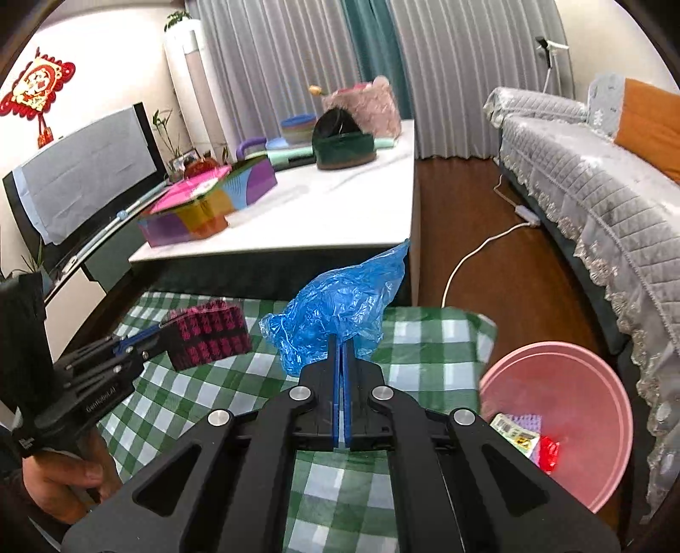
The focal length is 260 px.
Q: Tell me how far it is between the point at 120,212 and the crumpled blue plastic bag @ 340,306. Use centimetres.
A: 163.6 cm
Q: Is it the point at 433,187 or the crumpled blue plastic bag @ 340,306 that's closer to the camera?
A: the crumpled blue plastic bag @ 340,306
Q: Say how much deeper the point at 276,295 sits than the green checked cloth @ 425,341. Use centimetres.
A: 9.5 cm
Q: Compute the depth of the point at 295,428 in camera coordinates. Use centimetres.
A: 6.8 cm
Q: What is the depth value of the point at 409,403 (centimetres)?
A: 7.3 cm
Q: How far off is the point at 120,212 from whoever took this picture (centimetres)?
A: 107.9 cm
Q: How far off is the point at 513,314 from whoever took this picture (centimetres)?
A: 62.0 cm
